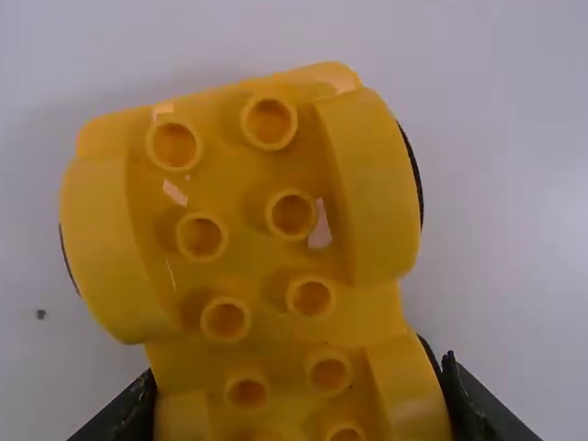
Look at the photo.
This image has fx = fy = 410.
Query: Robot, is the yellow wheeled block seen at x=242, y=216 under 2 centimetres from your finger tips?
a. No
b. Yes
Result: a
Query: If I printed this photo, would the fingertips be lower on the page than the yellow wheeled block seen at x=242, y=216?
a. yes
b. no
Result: a
